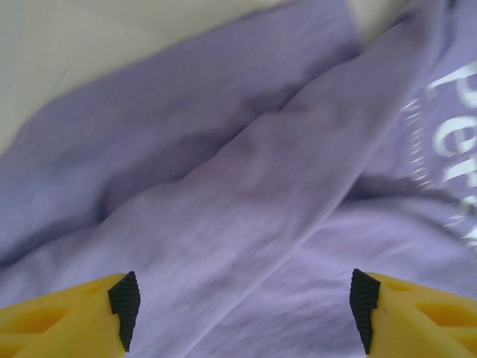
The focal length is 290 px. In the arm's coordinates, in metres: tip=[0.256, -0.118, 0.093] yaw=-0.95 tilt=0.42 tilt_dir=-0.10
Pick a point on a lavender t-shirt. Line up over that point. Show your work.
Lavender t-shirt: at (247, 165)
Going straight down, the gripper lands at: (205, 223)
Offset right in the picture ≈ 0.025 m
Offset up in the picture ≈ 0.031 m
Picture right, in the arm's axes = (cos(yaw), sin(yaw)) = (cos(-0.95), sin(-0.95)) = (0.582, -0.813)
Picture up, in the arm's axes = (-sin(yaw), cos(yaw)) = (0.813, 0.582)
Move = offset right * picture right + offset up * picture up = 0.025 * (0.582, -0.813) + 0.031 * (0.813, 0.582) = (0.040, -0.002) m
New position = tip + move = (0.256, -0.118) + (0.040, -0.002) = (0.296, -0.120) m
Distance to move = sqrt(0.040^2 + (-0.002)^2) = 0.040 m
Lined up before moving (within 0.02 m)? 0.040 >= 0.02, so no
